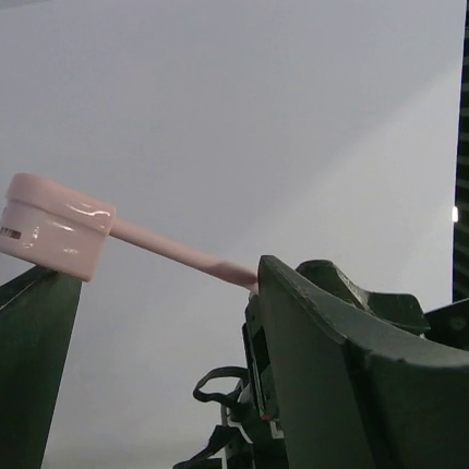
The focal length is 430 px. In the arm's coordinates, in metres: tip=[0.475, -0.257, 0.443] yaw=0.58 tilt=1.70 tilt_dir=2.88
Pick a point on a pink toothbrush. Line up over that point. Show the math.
Pink toothbrush: pixel (55, 228)
Where the gripper would land: (167, 261)
Gap right in the picture: about -0.023 m
Gap up in the picture: about -0.035 m (measured in the arm's xy plane; from this camera angle, the point appears above the landing spot)
Picture right, in the arm's axes = (cos(yaw), sin(yaw)) = (cos(0.58), sin(0.58)) = (0.836, 0.548)
Picture up, in the arm's axes = (-sin(yaw), cos(yaw)) = (-0.548, 0.836)
Move = gap right * picture right + gap up * picture up = -0.023 * (0.836, 0.548) + (-0.035) * (-0.548, 0.836) = (0.000, -0.042) m
Target = tip + move = (0.475, -0.257) + (0.000, -0.042) = (0.475, -0.299) m
Distance to move = sqrt(0.000^2 + (-0.042)^2) = 0.042 m
Already lined up (within 0.02 m)? 0.042 >= 0.02, so no
